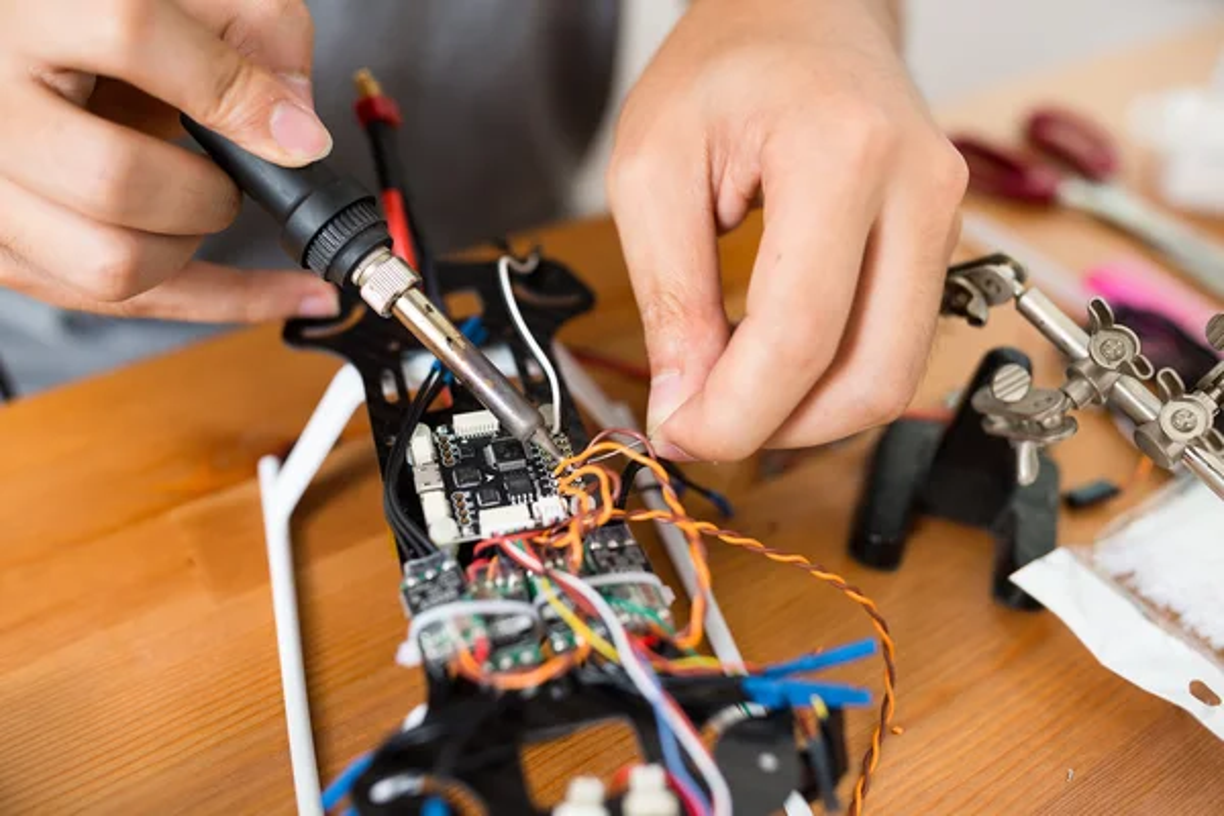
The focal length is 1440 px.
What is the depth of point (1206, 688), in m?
0.378
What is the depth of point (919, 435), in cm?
45.4
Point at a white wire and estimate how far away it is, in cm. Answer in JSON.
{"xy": [529, 335], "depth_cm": 40.9}
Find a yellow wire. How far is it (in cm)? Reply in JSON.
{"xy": [580, 625], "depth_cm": 32.5}
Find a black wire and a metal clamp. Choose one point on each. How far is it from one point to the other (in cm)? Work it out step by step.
Black wire: at (396, 468), depth ≈ 36.7 cm
Metal clamp: at (1025, 417), depth ≈ 38.9 cm
Difference across the image ≈ 16.7 cm
Depth difference = 38.9 − 36.7 = 2.2 cm
Distance = √(difference across the image² + depth difference²) = √(16.7² + 2.2²) = 16.8 cm
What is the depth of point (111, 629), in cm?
40.5
